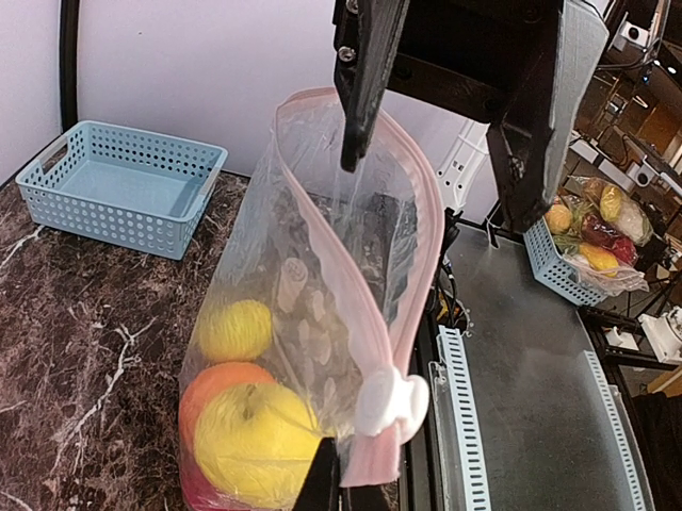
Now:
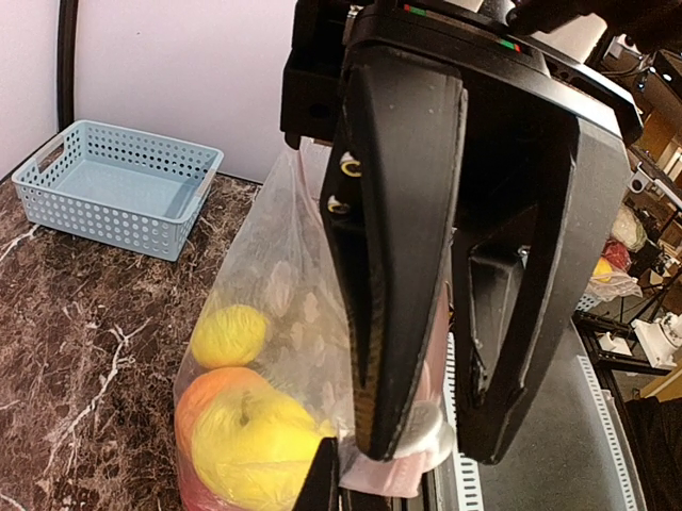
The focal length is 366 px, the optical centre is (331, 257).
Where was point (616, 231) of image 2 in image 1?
[622, 226]
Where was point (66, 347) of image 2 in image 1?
[72, 347]
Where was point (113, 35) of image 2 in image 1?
[115, 35]
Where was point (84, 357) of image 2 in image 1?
[90, 356]
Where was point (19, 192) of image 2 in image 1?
[24, 193]
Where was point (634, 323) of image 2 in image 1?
[641, 317]
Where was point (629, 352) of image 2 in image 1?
[636, 347]
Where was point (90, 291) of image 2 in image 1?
[95, 291]
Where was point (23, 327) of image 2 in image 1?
[29, 328]
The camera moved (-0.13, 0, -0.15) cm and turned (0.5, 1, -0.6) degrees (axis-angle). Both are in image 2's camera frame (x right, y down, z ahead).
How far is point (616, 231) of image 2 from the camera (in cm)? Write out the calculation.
Match in image 1: (622, 226)
Lens distortion: too large to triangulate
Estimated depth ≈ 63.0 cm
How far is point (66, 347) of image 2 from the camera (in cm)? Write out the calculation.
Match in image 1: (72, 347)
Lens distortion: too large to triangulate
Estimated depth ≈ 33.8 cm
